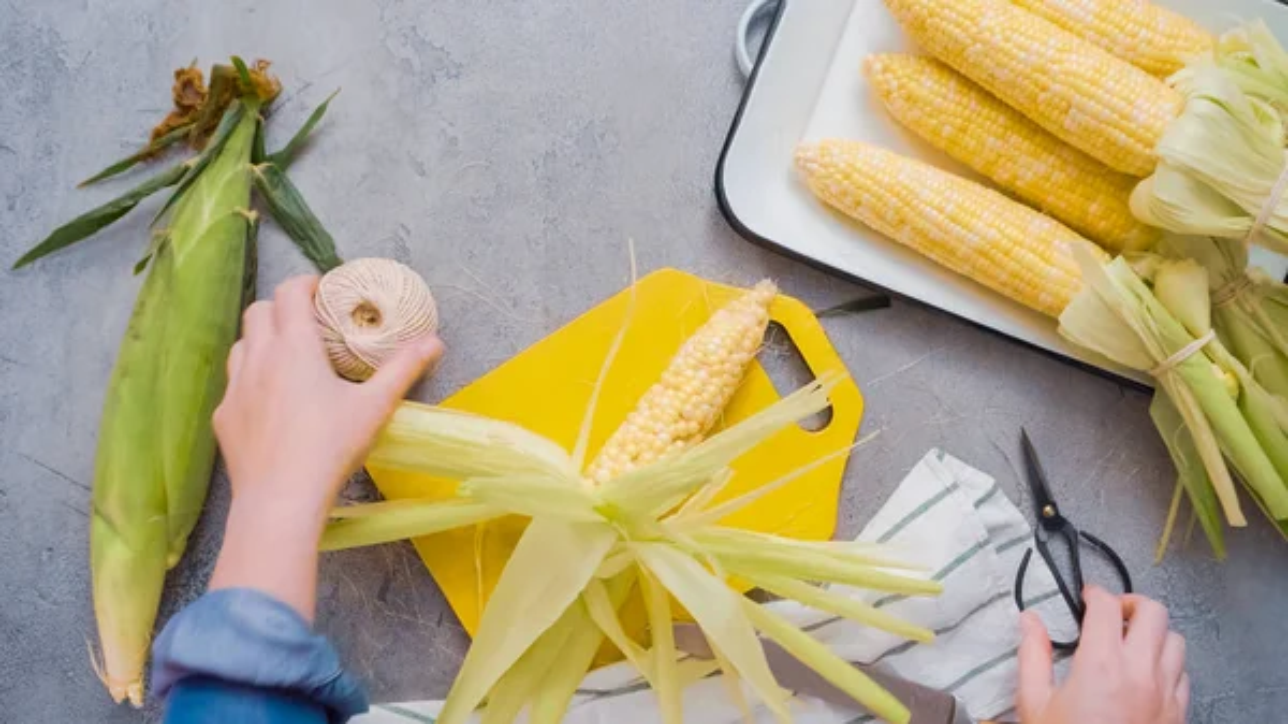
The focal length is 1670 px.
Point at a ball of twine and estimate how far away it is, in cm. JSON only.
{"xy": [372, 314], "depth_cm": 85.3}
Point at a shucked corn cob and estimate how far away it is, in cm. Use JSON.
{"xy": [949, 220], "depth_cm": 86.5}
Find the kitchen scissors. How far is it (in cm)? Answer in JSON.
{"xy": [1067, 536], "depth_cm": 90.4}
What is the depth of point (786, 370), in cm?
91.2
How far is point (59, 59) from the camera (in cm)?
91.2
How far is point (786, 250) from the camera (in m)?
0.895
